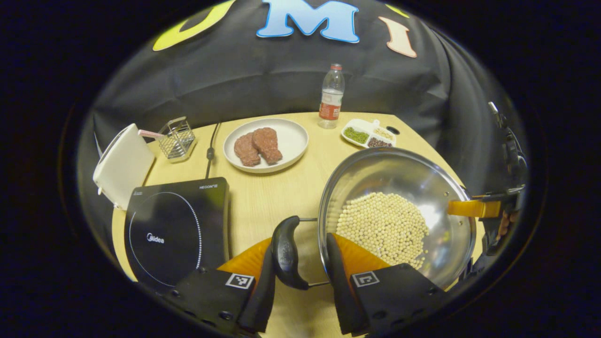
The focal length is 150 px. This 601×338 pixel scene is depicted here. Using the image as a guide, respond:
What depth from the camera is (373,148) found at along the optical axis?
0.207 m

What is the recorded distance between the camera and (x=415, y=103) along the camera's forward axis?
1.781ft

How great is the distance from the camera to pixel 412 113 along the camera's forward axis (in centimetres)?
58.3

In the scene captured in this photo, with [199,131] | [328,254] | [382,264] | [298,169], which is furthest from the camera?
[199,131]

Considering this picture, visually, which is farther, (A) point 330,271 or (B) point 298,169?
(B) point 298,169

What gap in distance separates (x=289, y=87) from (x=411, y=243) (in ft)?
1.884

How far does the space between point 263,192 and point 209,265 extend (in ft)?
0.612

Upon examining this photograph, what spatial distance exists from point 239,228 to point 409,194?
315mm

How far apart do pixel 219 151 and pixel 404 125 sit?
28.19 inches

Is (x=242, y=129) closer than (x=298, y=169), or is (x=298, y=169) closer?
(x=298, y=169)

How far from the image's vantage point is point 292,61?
0.357 m

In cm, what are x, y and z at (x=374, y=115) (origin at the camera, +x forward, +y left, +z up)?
(55.0, -32.0, 26.8)

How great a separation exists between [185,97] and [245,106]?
0.239 m

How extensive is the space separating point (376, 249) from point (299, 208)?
15.4cm

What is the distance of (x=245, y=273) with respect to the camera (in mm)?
75

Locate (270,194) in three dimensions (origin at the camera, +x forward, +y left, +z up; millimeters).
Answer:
(284, 57, -52)

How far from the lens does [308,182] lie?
1.005 ft

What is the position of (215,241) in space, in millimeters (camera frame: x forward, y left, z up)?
(158, 114, -108)

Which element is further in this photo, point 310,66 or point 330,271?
point 310,66

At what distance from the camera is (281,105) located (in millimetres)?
492

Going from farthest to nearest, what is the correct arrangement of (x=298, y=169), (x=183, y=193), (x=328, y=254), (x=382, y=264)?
(x=298, y=169) > (x=183, y=193) > (x=328, y=254) > (x=382, y=264)

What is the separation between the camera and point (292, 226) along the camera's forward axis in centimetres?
13.2

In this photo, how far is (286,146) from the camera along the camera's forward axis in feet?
1.245
